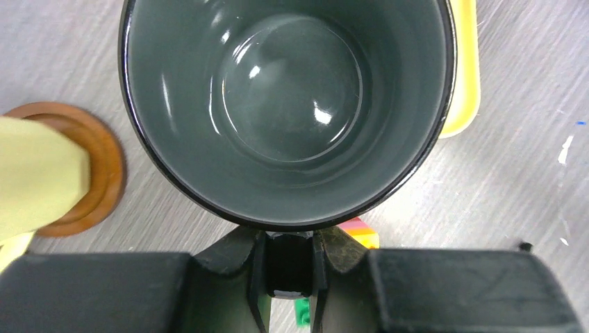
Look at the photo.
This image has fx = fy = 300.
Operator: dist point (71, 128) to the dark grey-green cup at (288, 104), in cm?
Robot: My estimate is 19.6 cm.
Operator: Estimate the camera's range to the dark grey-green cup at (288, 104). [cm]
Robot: I'd estimate 14.6 cm.
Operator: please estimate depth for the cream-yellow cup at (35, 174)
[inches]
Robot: Around 6.7 in.
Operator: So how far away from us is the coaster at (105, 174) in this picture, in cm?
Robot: Looks like 24.0 cm.
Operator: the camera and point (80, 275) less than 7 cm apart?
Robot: yep
